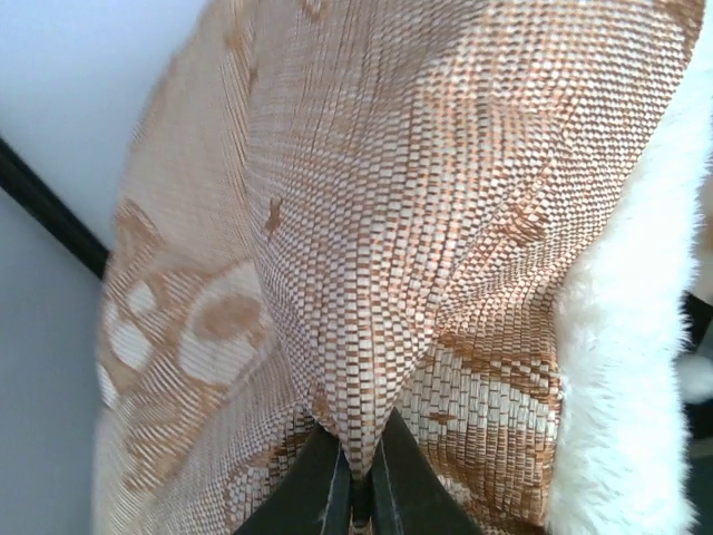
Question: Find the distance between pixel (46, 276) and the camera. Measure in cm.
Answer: It's roughly 56.1 centimeters from the lens.

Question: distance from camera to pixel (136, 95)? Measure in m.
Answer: That's 0.470 meters.

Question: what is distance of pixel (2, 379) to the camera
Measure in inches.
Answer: About 18.5 inches.

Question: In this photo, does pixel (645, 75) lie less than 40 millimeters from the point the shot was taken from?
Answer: No

